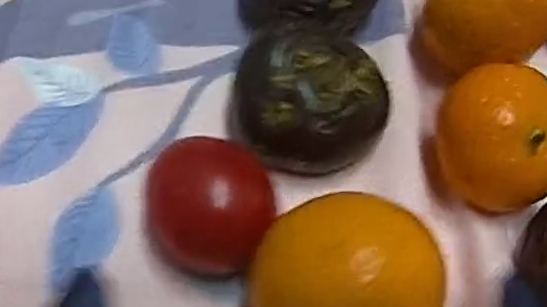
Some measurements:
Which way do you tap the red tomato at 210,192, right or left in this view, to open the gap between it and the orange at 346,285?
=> left
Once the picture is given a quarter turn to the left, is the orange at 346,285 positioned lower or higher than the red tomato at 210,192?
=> higher
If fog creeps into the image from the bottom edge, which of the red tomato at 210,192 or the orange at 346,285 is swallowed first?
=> the orange
